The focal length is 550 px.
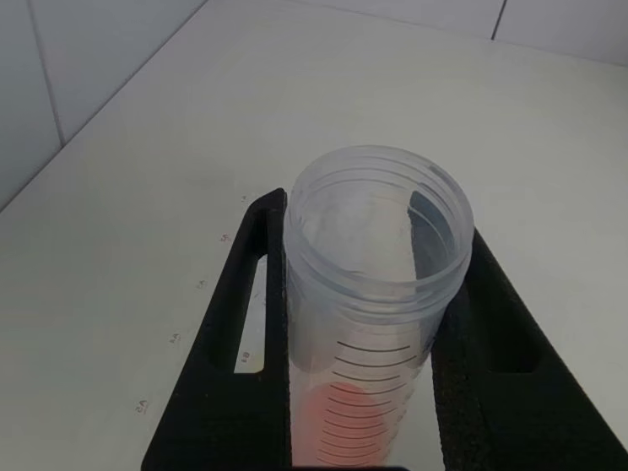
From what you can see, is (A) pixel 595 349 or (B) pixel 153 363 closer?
(B) pixel 153 363

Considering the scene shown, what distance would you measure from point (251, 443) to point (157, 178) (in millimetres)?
422

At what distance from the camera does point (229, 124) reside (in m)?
0.531

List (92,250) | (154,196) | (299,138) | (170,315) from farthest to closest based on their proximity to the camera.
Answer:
(299,138) > (154,196) > (92,250) > (170,315)

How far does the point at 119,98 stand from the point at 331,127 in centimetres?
21.5

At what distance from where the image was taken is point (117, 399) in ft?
1.058

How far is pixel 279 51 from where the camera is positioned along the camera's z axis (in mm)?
650

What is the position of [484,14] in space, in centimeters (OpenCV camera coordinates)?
(22.2, -28.7, 70.2)

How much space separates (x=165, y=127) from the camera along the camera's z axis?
0.516 meters

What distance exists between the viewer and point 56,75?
0.441 meters

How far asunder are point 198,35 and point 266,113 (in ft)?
0.600

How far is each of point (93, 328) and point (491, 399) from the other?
32.9cm

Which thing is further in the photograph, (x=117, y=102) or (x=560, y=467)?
(x=117, y=102)

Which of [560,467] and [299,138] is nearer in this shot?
[560,467]

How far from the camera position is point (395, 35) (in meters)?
0.715

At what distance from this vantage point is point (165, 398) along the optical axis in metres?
0.324

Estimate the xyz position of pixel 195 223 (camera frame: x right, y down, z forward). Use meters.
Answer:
(-0.094, -0.010, 0.432)

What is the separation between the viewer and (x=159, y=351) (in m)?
0.348

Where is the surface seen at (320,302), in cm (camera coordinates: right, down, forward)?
(0.1, 1.2, 9.6)

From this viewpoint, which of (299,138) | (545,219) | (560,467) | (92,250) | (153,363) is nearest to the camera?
(560,467)

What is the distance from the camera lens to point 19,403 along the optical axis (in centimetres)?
31.4

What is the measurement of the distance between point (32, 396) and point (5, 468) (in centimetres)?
4.2

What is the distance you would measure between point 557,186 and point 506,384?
49.2 cm
